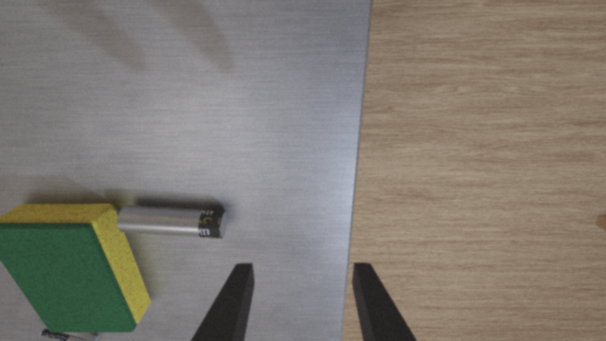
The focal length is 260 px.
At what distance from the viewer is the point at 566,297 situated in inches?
51.81

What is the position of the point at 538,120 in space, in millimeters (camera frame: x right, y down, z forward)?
(824, -174, 920)

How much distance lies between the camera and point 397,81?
0.87 meters

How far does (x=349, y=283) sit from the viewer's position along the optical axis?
128.3 centimetres

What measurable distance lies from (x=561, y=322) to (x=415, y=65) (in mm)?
1629

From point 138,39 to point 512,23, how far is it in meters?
1.04

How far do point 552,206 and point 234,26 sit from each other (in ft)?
4.71

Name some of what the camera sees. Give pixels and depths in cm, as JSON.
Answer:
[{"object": "sponge", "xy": [74, 266], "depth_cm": 17.0}, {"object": "bolt", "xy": [66, 336], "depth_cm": 23.5}, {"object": "battery", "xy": [172, 222], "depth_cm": 16.7}]

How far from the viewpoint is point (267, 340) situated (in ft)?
0.81

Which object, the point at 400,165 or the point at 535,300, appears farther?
the point at 535,300

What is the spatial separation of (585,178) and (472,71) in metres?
0.67

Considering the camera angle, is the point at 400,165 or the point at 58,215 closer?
the point at 58,215

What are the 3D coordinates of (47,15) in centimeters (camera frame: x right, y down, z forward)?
(-12.8, -7.7, 13.1)

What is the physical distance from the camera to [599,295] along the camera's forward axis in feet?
4.28

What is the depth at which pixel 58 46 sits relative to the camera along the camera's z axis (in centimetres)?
13.8

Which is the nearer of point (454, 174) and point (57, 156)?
point (57, 156)

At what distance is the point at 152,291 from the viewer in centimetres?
21.9

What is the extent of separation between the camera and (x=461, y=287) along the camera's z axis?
1.29 m
